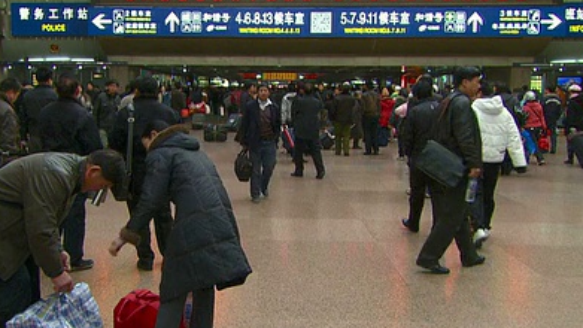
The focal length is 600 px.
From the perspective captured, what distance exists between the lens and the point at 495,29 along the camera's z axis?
587 inches

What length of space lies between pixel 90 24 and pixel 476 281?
12.4 m

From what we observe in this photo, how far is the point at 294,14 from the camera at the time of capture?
48.7 feet

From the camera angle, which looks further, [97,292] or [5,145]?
[5,145]

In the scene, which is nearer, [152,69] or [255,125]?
[255,125]

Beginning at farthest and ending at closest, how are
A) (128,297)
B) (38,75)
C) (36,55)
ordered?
(36,55) > (38,75) > (128,297)

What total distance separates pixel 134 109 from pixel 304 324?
2127 millimetres

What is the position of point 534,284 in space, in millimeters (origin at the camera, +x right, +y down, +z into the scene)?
(1881, 926, 4865)

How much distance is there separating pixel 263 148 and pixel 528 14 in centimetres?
960

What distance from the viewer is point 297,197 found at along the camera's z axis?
829cm

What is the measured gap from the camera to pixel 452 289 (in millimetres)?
4680

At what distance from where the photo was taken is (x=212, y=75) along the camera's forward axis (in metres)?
29.2

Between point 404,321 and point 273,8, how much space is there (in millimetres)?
11811

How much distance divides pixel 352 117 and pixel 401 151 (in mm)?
1522

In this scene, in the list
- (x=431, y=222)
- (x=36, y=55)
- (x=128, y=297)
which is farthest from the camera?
(x=36, y=55)

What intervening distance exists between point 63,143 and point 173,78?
2175 cm

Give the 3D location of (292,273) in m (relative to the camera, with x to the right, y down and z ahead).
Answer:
(0.01, 0.88, 4.94)

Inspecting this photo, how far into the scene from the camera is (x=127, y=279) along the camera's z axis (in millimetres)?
4681

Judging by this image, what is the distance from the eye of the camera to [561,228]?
6753 millimetres

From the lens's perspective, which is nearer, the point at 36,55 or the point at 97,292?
the point at 97,292

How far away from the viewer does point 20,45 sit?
17648mm

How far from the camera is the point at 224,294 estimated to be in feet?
14.5

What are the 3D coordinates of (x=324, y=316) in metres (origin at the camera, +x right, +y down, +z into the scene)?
(0.21, 1.00, 4.06)
